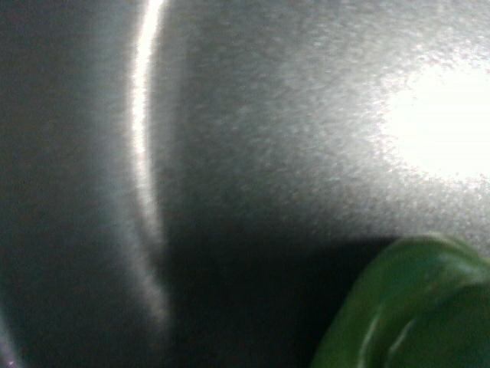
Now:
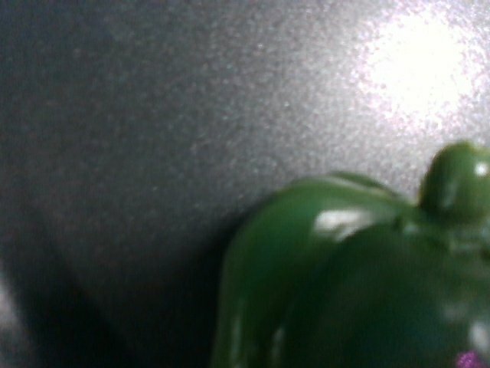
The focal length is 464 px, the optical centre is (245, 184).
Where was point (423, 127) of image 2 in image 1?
out of view
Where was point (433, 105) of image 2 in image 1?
out of view
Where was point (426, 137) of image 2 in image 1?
out of view
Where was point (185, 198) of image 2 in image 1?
[310, 215]
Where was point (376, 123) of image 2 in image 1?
[467, 201]
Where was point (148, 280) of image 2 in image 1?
[265, 268]
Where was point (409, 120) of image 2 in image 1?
out of view
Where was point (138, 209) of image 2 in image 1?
[273, 214]
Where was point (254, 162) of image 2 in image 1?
[368, 203]
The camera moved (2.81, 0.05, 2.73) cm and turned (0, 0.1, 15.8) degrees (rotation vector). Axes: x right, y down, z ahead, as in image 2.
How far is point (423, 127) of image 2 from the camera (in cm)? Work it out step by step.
In image 1: out of view, so can't triangulate
Depth ≈ 8.6 cm
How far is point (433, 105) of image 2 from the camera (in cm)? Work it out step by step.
In image 1: out of view, so can't triangulate
Depth ≈ 8.6 cm
